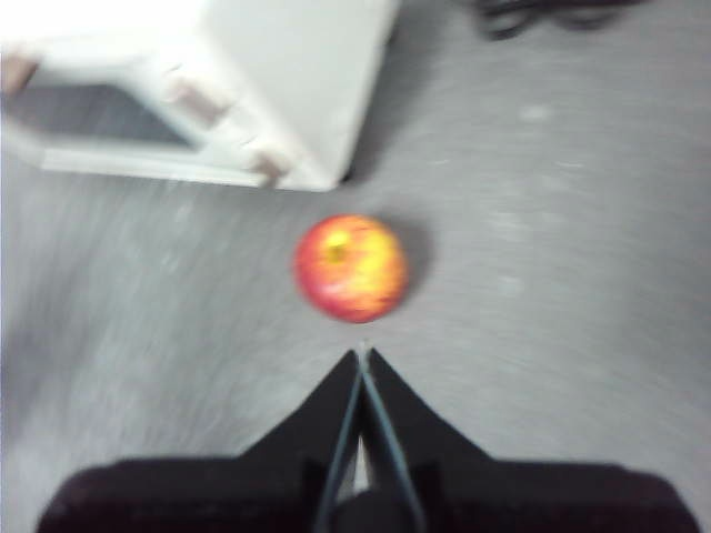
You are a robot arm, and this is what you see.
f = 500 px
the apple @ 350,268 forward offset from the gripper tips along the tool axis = 188mm.
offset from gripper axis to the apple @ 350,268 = 8mm left; 47mm down.
